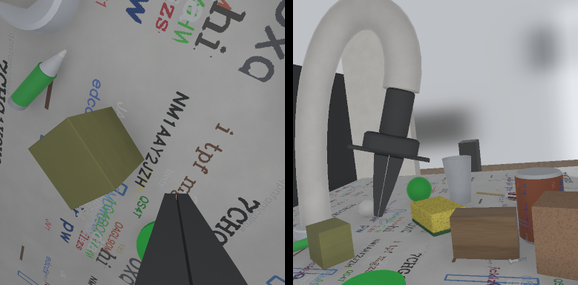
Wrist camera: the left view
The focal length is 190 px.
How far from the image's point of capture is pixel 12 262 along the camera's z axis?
35.7 cm

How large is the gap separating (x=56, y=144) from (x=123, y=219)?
126 mm

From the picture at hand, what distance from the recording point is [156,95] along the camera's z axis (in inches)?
6.37

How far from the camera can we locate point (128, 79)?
0.548 feet

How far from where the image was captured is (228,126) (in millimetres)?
146

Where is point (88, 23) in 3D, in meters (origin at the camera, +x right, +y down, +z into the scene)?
(-0.046, -0.102, 0.166)

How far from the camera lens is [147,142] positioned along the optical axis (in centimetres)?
17.9

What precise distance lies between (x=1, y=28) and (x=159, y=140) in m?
0.20

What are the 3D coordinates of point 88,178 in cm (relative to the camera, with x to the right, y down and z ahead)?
(-3.9, 2.6, 14.2)

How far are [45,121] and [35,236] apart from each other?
194 mm

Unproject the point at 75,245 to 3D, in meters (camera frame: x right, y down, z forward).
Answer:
(-0.092, 0.145, 0.273)

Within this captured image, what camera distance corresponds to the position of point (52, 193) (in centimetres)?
25.6

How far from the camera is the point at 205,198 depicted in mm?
174

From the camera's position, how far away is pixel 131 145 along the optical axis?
0.584 ft

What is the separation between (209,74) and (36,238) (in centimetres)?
33.5

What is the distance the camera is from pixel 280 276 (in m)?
0.17
